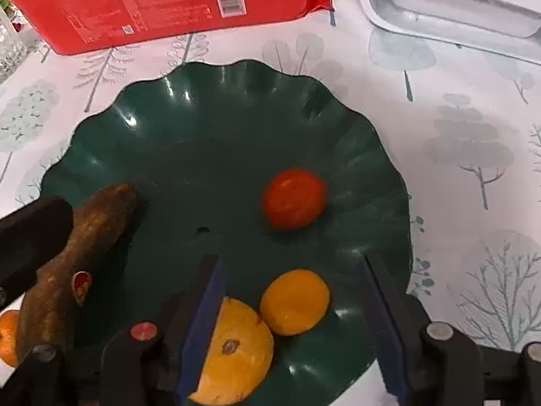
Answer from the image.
Going by the image alone, is the wavy green plate near (x=201, y=137) on the right or the left of the tomato near (x=296, y=194)? Left
To place the wavy green plate near (x=201, y=137) at the orange near (x=293, y=304), would a person move it down or up in the picture? Down
The orange near (x=293, y=304) is the target. Which way does the wavy green plate near (x=201, y=137) have to move in the image to reach it, right or left? Right
